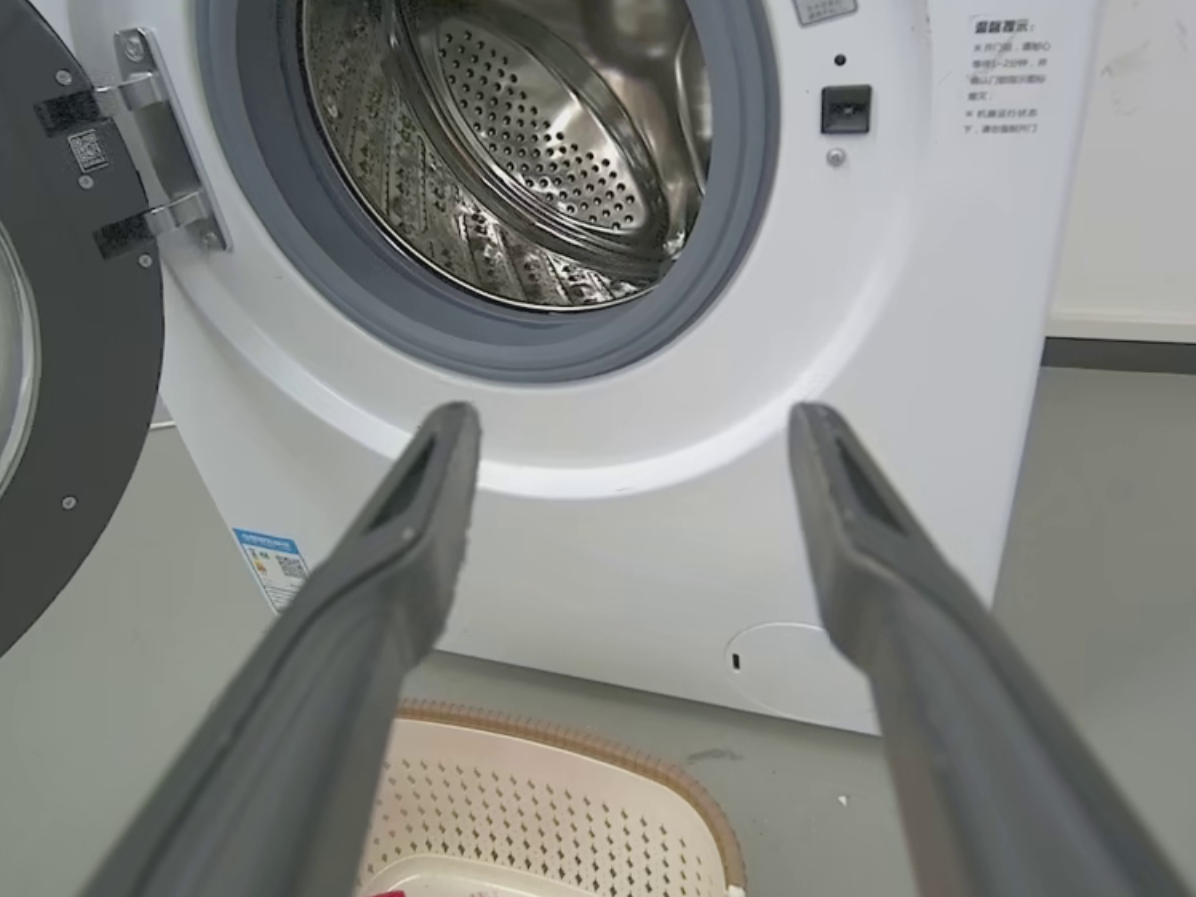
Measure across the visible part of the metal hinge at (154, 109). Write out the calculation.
Physical span: about 12.1 cm
Edge pixels: (150, 34), (162, 237)
Span in pixels = sqrt((162 - 150)^2 + (237 - 34)^2) = 203 px
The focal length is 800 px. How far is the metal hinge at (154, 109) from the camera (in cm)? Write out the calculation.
Depth = focal length * physical span / span in pixels = 800 * 12.1 / 203 = 47.7 cm
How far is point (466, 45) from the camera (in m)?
0.788
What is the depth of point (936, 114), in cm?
34.1
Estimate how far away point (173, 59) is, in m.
0.474
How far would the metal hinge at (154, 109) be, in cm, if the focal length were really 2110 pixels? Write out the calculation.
Depth = focal length * physical span / span in pixels = 2110 * 12.1 / 203 = 125.8 cm
